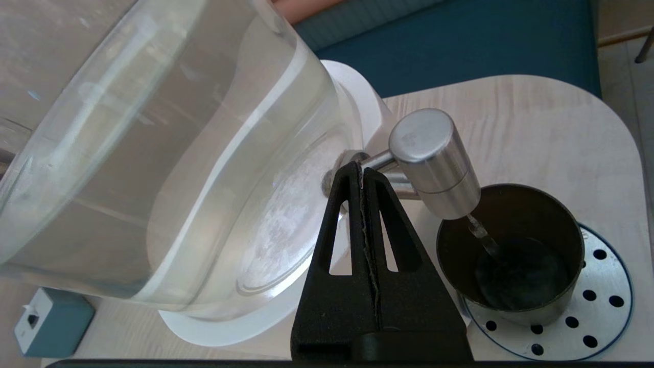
[request] What's the camera depth reading for the tap seen at column 434, row 163? Measure in centimetres. Roughly is fine. Use a full sentence.
[reply] The tap seen at column 434, row 163 sits 12 centimeters from the camera.
[request] What's the distance from my viewpoint to point column 572, row 101? Measure in centimetres. Roughly is fine. Use a full sentence.
[reply] The distance between the camera and point column 572, row 101 comes out to 36 centimeters.
[request] camera to point column 200, row 312 distance pls
Measure in centimetres. Roughly is fine. Use a full sentence.
[reply] The camera sees point column 200, row 312 at a depth of 17 centimeters.
[request] Which is the more faraway one, point column 554, row 64 or point column 90, row 301? Use a full sentence.
[reply] Between point column 554, row 64 and point column 90, row 301, the greater distance from the camera belongs to point column 90, row 301.
[request] Is the distance from the camera to point column 283, row 286 greater than the distance to point column 534, row 53? Return a boolean.
[reply] false
[request] What's the length of the vector from point column 200, row 312 to the tap seen at column 434, row 163? Measure in centimetres. Roughly is fine. Reply in plain English.
[reply] Straight-line distance, point column 200, row 312 to the tap seen at column 434, row 163: 14 centimeters.
[request] Please report the distance between the lens and point column 520, row 216. Measure in centimetres. Roughly is fine. Use a full sentence.
[reply] Point column 520, row 216 is at a depth of 23 centimeters.
